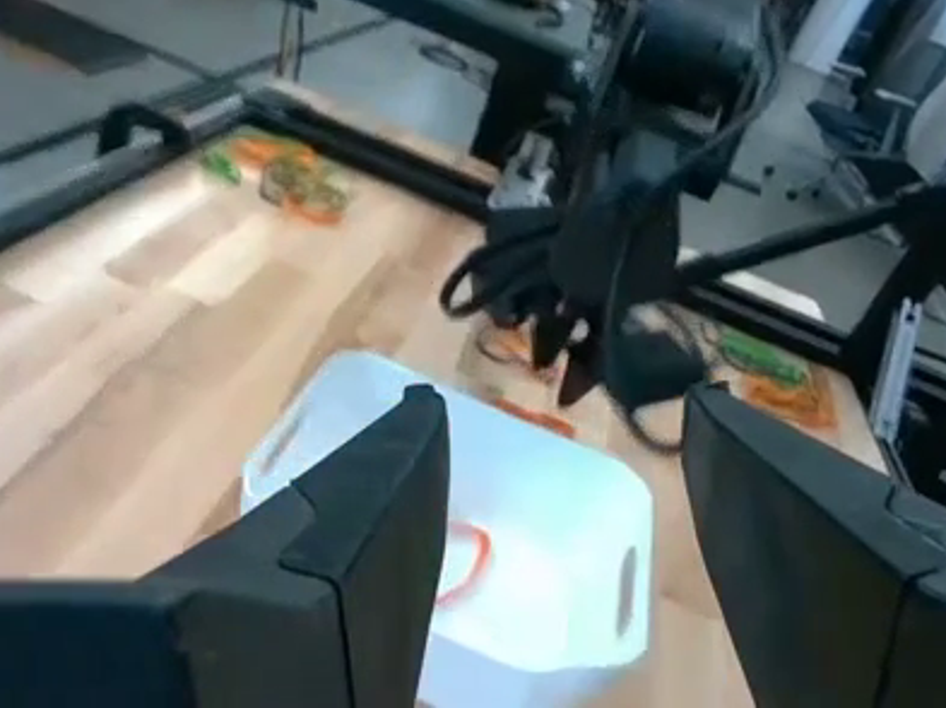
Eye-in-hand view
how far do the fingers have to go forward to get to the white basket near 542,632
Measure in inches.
9.4
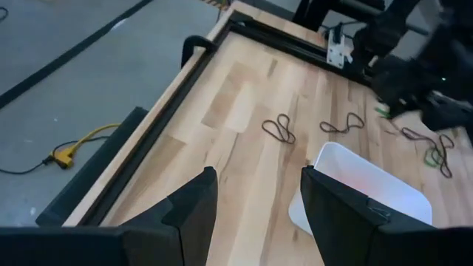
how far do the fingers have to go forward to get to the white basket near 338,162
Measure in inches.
11.4
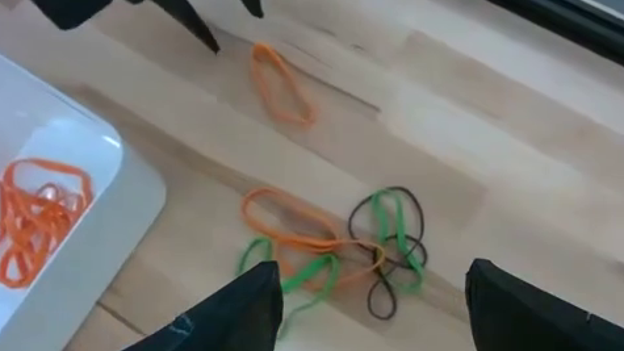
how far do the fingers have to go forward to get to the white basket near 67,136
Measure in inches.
9.3
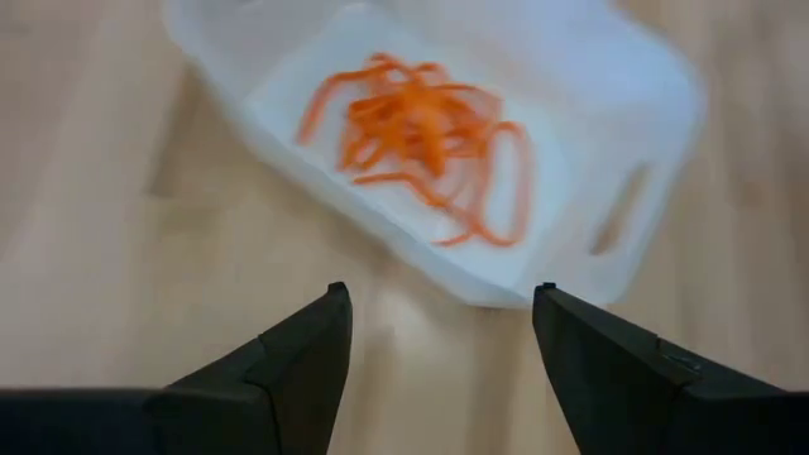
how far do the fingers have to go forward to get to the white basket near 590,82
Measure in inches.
7.9
